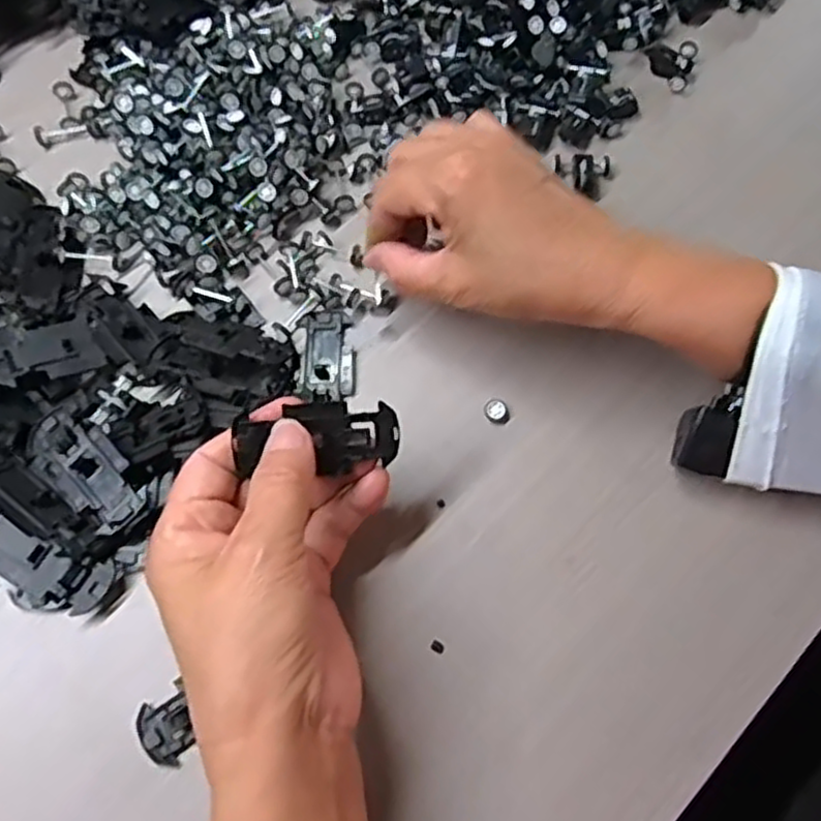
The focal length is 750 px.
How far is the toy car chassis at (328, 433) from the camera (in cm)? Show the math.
Opposite edges: (232, 442), (400, 436)
True span ≈ 6.9 cm
Span in the image = √((400 − 232)² + (442 − 436)²) = 168 px
Distance = focal length × true span ÷ span in the image = 750 × 6.9 ÷ 168 = 30.8 cm
